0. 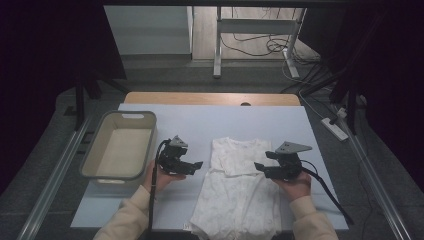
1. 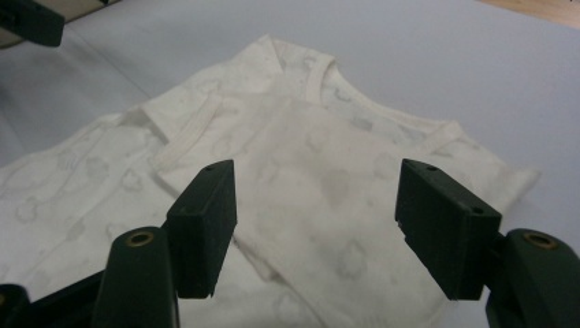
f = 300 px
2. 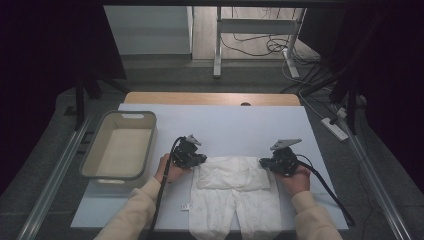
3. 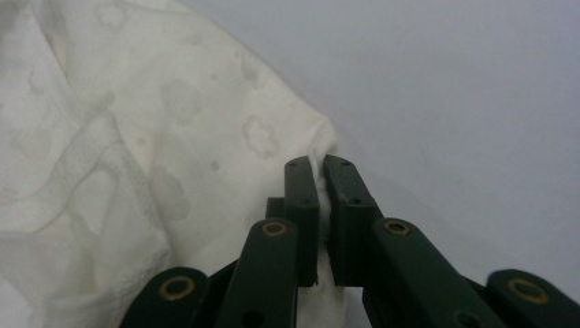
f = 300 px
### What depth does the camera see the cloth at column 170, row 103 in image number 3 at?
About 100 mm.

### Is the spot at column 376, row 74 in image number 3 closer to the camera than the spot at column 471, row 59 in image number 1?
Yes.

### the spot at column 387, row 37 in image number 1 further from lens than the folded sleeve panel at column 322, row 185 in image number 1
Yes.

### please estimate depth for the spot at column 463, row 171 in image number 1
About 173 mm.

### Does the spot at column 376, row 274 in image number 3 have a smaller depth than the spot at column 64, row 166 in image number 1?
Yes.

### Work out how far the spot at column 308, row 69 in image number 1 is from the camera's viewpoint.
About 239 mm.

